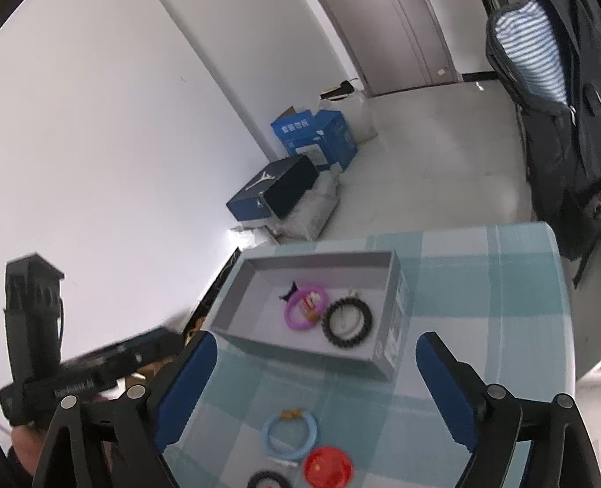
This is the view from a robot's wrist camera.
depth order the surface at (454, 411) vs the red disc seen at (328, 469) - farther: red disc seen at (328, 469)
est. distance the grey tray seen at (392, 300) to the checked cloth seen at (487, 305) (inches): 4
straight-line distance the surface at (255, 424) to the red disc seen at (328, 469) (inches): 4
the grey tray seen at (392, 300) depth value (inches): 8
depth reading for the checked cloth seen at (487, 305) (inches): 8
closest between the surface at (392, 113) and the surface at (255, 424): surface at (255, 424)
